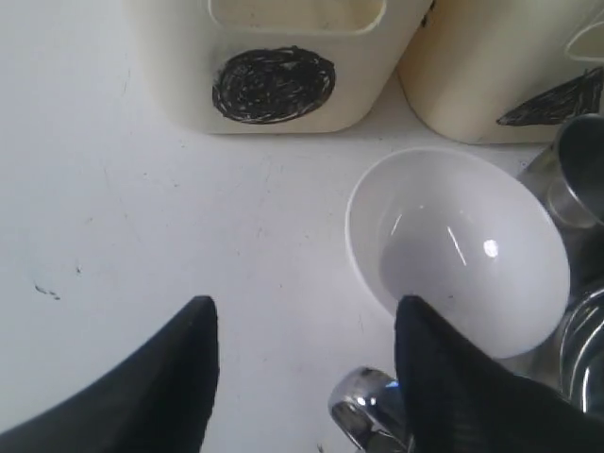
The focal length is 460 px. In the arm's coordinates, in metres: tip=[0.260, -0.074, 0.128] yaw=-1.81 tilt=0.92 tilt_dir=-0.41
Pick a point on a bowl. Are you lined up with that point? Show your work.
Bowl: pixel (445, 230)
Where the gripper would land if lowered straight down: (249, 402)
Gap right in the picture: about 0.117 m
Gap up in the picture: about 0.104 m
Picture right, in the arm's axes = (cos(yaw), sin(yaw)) = (cos(-1.81), sin(-1.81)) = (-0.237, -0.972)
Picture up, in the arm's axes = (-sin(yaw), cos(yaw)) = (0.972, -0.237)
Move = gap right * picture right + gap up * picture up = 0.117 * (-0.237, -0.972) + 0.104 * (0.972, -0.237) = (0.073, -0.138) m
Target = tip + move = (0.260, -0.074) + (0.073, -0.138) = (0.333, -0.212) m
Length of the move = sqrt(0.073^2 + (-0.138)^2) = 0.156 m
Lined up (within 0.02 m)? 0.156 >= 0.02, so no
